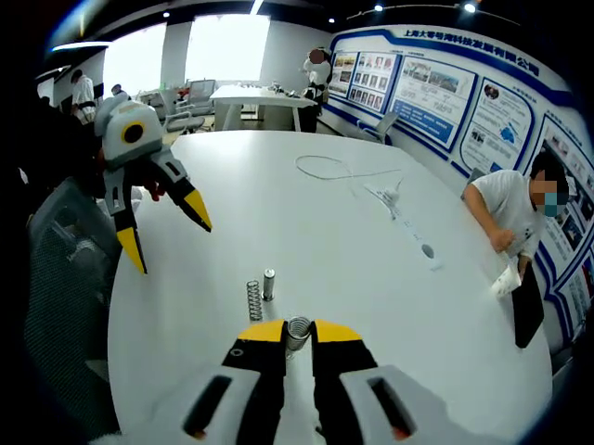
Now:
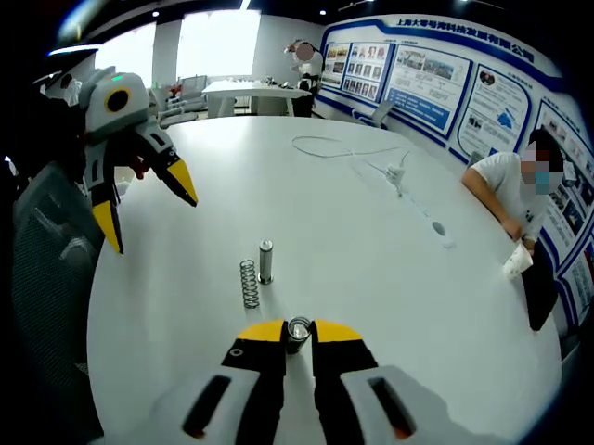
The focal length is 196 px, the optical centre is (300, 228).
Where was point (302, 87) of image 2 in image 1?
[307, 96]
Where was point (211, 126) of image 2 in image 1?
[218, 140]
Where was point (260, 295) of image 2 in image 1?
[263, 310]
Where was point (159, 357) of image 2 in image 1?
[176, 358]
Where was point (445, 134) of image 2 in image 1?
[447, 148]
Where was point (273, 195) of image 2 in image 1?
[276, 219]
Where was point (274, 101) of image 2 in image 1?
[280, 109]
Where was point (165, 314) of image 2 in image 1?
[182, 323]
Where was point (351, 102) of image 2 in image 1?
[357, 112]
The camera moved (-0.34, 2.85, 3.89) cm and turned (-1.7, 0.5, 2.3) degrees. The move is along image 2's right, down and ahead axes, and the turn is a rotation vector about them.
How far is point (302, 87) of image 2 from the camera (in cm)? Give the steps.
Same point in image 1: (307, 96)
Lens distortion: too large to triangulate
Depth ≈ 199.1 cm
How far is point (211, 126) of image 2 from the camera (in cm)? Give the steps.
Same point in image 1: (218, 140)
Lens distortion: too large to triangulate
Depth ≈ 54.2 cm
